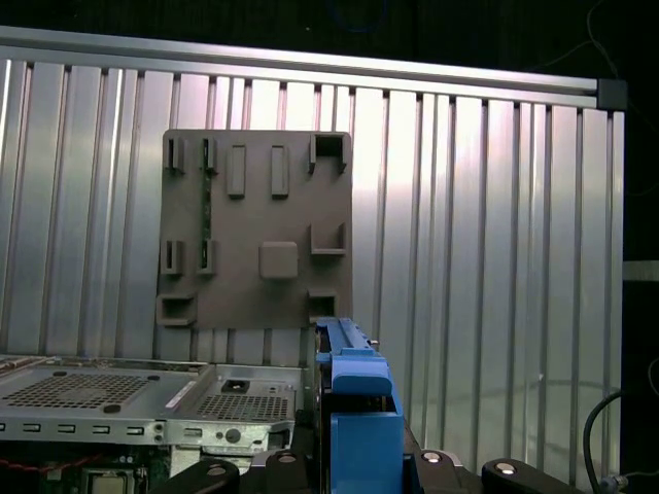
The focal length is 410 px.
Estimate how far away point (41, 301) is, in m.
0.43
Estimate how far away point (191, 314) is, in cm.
42.3
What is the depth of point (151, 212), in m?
0.44
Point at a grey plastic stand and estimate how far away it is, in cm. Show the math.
Location: (257, 213)
Endpoints: (254, 131), (254, 327)
Size in pixels = 327 − 131 = 196 px
True size ≈ 21.5 cm
Distance from the camera = focal length × true size / size in pixels = 410 × 21.5 / 196 = 45.0 cm
